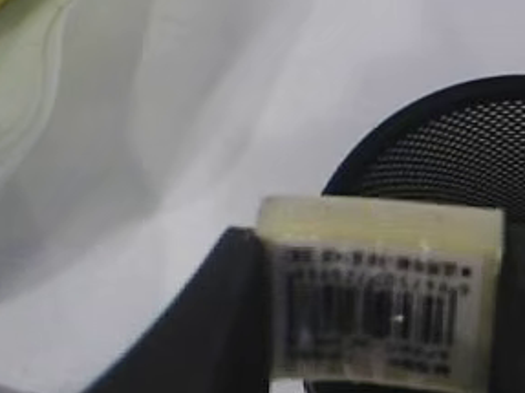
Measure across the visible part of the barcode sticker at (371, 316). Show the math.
True size ≈ 2.2 cm
Endpoints: (365, 380), (383, 202)
Apparent size = √((383 − 365)² + (380 − 202)²) = 179 px
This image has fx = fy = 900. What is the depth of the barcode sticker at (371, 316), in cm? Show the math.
Depth = focal length × true size / apparent size = 900 × 2.2 / 179 = 11.1 cm
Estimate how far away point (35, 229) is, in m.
0.286
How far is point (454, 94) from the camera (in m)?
0.169
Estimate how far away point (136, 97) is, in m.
0.304
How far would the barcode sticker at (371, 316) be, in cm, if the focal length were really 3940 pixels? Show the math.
Depth = focal length × true size / apparent size = 3940 × 2.2 / 179 = 48.4 cm
